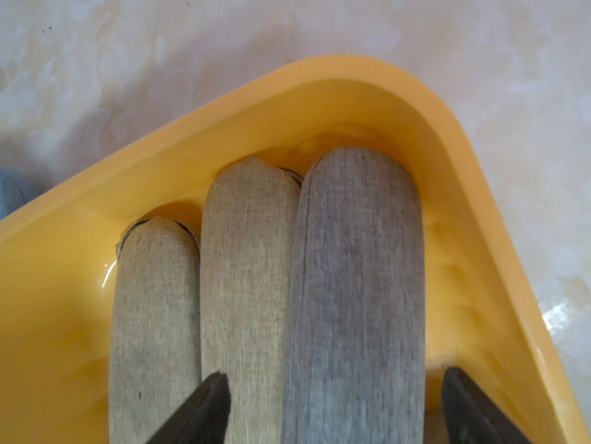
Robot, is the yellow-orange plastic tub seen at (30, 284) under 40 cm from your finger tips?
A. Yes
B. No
A. Yes
